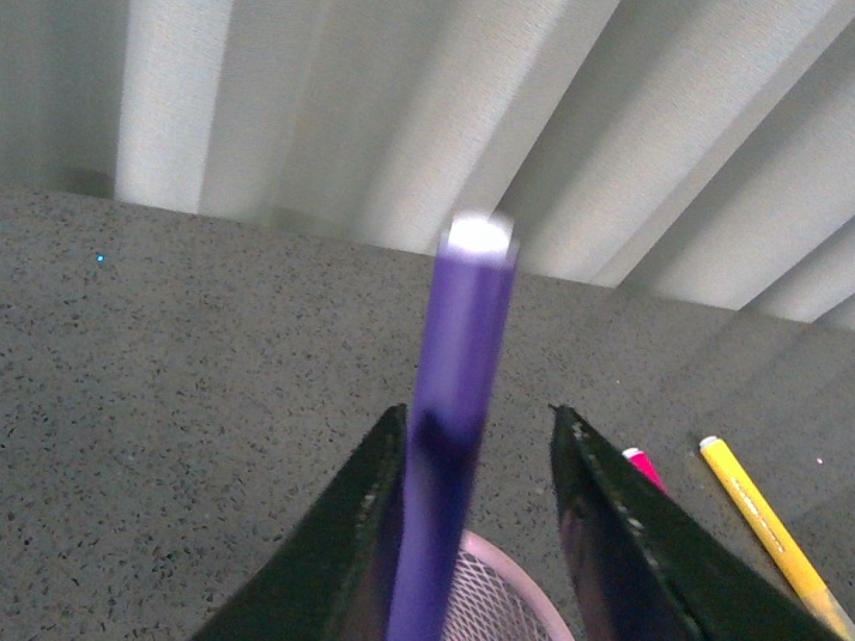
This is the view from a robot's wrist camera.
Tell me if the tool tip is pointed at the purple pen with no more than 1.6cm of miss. no
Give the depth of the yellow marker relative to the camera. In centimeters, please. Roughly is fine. approx. 33cm
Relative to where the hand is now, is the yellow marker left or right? right
